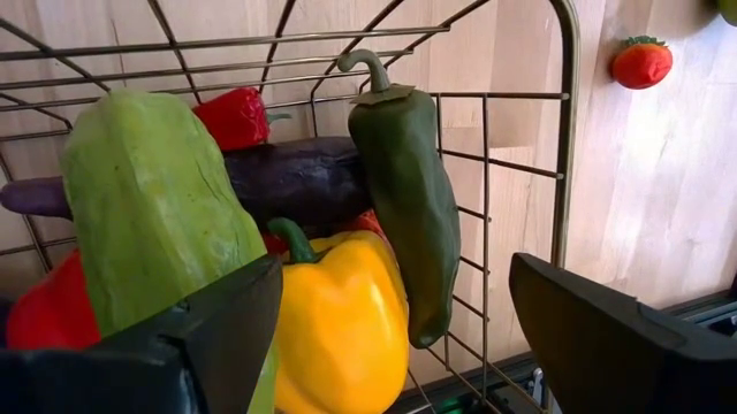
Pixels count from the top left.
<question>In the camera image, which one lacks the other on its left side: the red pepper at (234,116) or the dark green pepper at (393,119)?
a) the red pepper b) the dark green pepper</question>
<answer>a</answer>
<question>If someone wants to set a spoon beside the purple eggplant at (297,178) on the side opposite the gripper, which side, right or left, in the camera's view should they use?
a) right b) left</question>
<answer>b</answer>
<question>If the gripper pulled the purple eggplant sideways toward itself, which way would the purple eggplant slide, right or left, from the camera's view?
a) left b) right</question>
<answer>b</answer>
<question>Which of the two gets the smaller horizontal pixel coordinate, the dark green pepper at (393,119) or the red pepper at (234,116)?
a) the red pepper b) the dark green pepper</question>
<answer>a</answer>
